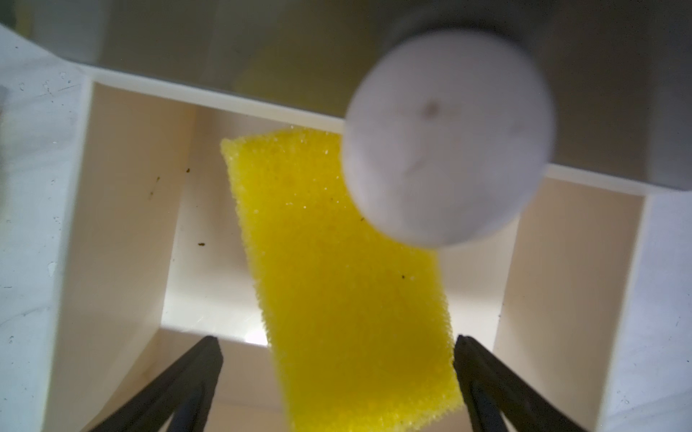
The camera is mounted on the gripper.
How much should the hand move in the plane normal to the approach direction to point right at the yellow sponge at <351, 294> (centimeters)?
0 centimeters right, 2 centimeters up
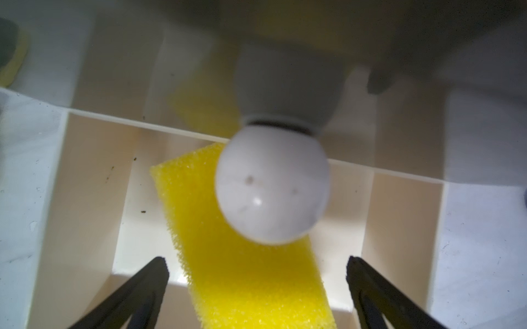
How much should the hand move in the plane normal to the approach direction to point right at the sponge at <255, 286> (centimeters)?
0 centimeters left, 1 centimeter down
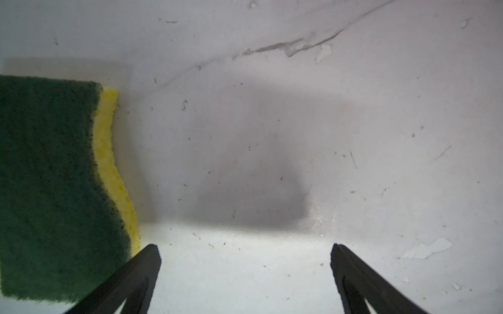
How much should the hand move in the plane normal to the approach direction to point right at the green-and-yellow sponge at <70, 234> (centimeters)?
9 centimeters left, 1 centimeter up
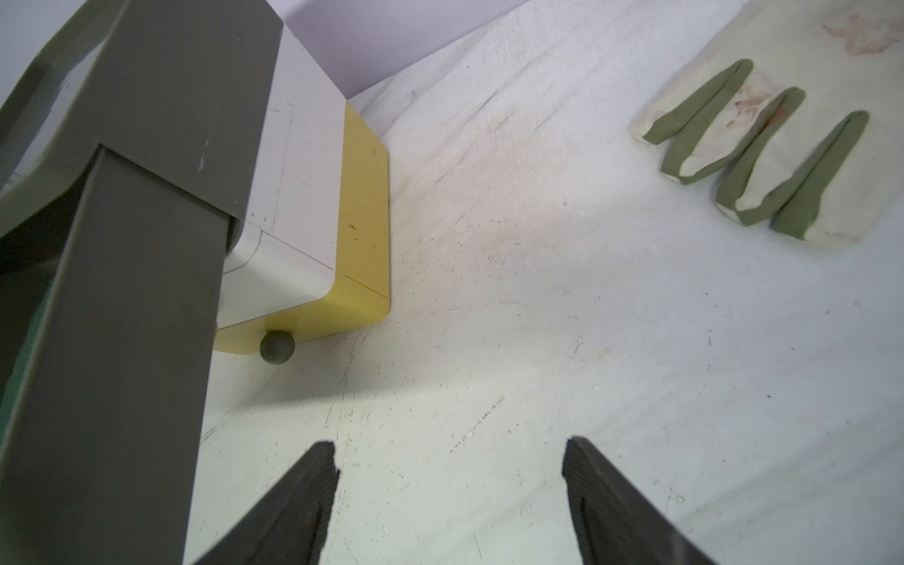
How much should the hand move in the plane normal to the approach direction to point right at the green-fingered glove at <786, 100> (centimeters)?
22 centimeters right, 9 centimeters up
